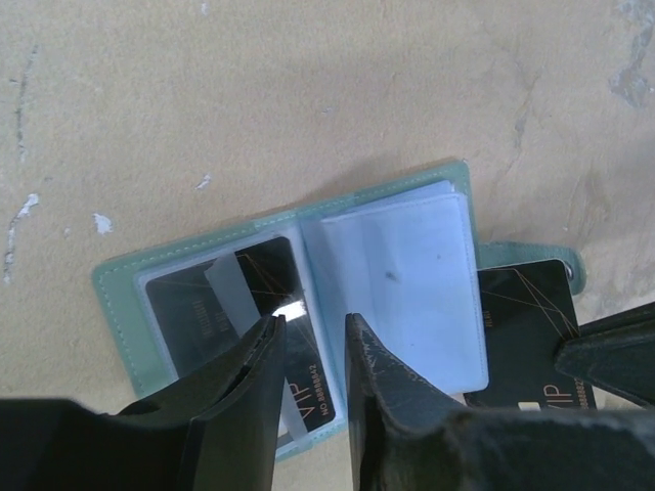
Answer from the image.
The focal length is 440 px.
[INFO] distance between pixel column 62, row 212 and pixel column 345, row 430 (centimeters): 15
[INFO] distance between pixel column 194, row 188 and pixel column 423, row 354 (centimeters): 11
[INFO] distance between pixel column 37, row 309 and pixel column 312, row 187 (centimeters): 11
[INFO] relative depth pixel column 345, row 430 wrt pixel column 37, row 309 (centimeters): 6
